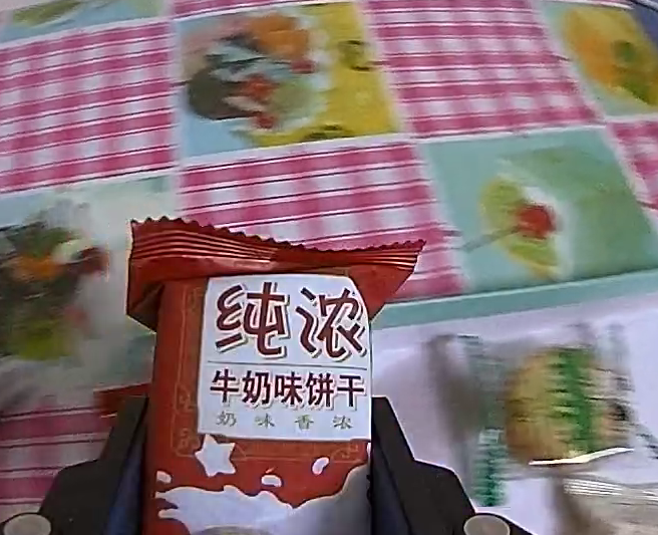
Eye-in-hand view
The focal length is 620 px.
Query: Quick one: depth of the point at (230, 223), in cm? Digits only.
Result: 29
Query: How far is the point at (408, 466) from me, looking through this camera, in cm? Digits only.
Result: 10
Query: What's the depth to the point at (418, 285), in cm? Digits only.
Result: 27
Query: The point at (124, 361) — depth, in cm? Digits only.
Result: 25
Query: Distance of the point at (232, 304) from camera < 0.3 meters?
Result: Yes.
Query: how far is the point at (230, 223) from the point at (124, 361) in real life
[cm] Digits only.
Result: 8
